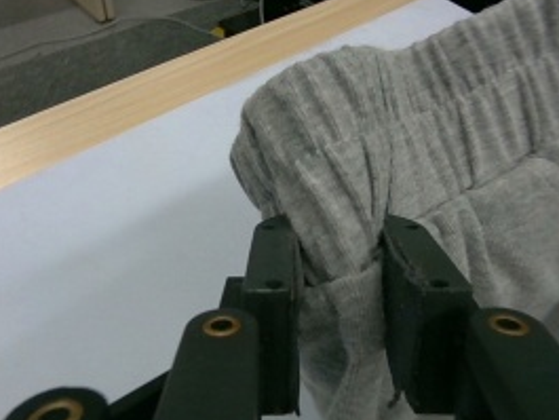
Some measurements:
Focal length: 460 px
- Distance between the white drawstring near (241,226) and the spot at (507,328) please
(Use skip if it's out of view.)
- skip
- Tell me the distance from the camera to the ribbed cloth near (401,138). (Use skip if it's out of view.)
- Around 12.3 centimeters
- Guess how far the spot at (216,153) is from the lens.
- Around 33.0 centimeters
